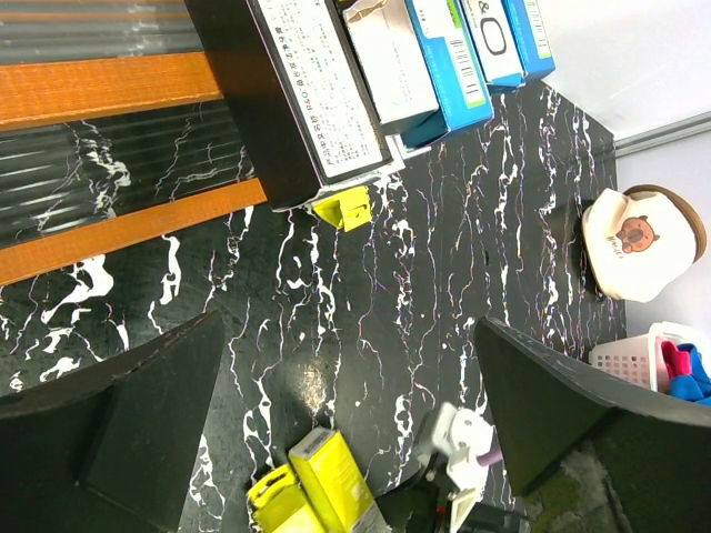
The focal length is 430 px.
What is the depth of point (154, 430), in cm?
9.7
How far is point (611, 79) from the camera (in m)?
0.71
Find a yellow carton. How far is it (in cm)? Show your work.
Pixel: (337, 489)
Opposite edges: (310, 500), (361, 475)
Span in the image = √((361 - 310)² + (500 - 475)²) = 57 px
True span ≈ 4.7 cm
Depth = focal length · true span / span in the image = 430 · 4.7 / 57 = 35.5 cm
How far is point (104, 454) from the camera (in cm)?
7.7
